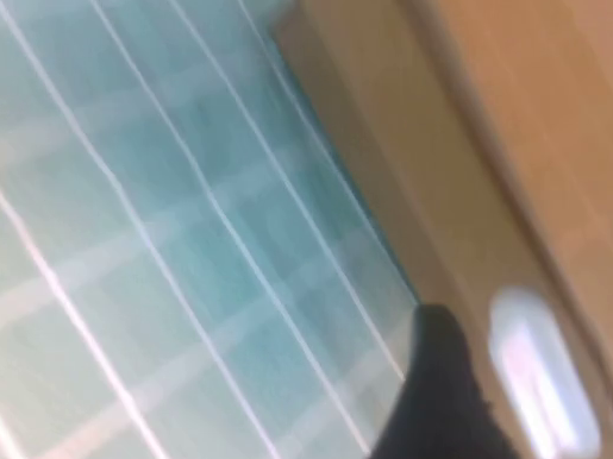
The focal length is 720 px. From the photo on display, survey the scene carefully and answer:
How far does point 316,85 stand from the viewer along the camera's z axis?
13.94 inches

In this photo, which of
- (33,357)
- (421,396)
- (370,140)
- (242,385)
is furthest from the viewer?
(370,140)

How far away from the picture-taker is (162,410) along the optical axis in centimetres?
26.7

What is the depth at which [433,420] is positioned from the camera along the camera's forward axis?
0.074 m

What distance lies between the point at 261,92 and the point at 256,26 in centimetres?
3.9

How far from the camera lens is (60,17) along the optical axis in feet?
0.987

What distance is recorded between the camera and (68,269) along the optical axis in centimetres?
26.5

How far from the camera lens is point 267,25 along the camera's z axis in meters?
0.378

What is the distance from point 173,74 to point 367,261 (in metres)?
0.130

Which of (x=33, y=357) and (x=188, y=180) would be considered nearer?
(x=33, y=357)

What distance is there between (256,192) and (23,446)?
0.148 metres

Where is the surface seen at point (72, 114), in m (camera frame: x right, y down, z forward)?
(-0.093, -0.046, 0.288)

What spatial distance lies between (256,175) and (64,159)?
0.296 ft

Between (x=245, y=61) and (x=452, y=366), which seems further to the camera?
(x=245, y=61)

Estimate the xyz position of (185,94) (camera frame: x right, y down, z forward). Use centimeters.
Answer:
(-5.5, -6.2, 32.8)

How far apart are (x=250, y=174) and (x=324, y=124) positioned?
53 mm

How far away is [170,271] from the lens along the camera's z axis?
0.290 metres

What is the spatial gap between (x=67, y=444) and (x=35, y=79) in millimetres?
139

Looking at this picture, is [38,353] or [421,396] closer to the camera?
[421,396]

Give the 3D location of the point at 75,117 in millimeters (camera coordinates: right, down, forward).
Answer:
(-92, -45, 289)

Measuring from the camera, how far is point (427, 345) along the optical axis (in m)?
0.096

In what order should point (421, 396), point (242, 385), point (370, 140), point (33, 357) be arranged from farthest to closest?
1. point (370, 140)
2. point (242, 385)
3. point (33, 357)
4. point (421, 396)

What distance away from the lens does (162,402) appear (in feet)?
0.879
